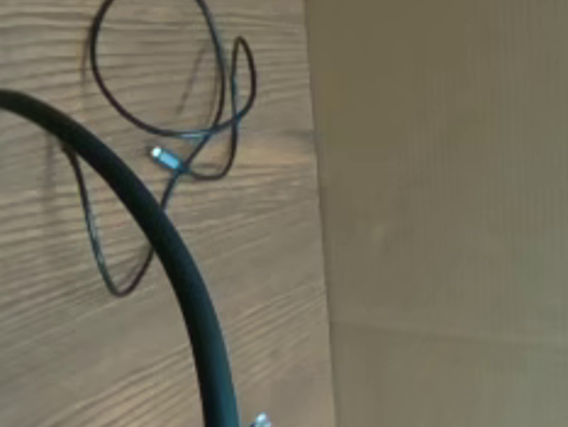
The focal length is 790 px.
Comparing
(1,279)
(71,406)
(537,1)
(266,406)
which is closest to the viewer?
(1,279)

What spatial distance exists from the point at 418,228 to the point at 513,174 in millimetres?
114

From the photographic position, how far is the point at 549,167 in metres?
0.780

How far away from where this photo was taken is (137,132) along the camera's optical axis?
63.4 centimetres

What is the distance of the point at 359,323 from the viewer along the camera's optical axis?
0.902 meters

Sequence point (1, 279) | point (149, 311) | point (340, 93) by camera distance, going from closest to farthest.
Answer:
point (1, 279), point (149, 311), point (340, 93)

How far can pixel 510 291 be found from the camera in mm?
819

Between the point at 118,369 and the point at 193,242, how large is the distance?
0.136 meters

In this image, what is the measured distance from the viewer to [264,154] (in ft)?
2.615

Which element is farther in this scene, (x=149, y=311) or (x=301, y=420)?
(x=301, y=420)

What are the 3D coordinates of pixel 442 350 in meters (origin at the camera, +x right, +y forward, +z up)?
(0.168, 0.864, -0.146)

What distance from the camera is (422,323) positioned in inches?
34.17

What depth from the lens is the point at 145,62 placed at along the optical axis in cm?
64.1

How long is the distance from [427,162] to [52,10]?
430 mm

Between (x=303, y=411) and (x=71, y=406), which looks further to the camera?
(x=303, y=411)

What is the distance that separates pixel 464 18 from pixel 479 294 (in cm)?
28.0

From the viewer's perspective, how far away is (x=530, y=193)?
0.793 meters

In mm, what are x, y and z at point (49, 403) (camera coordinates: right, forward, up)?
(-168, 559, -136)

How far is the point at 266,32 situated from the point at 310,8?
0.088 metres

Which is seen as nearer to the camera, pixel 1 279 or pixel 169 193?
pixel 1 279

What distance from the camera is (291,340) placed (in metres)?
0.850

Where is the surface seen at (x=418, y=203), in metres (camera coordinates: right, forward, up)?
(0.140, 0.847, 0.011)

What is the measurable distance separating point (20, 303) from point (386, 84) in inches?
18.23
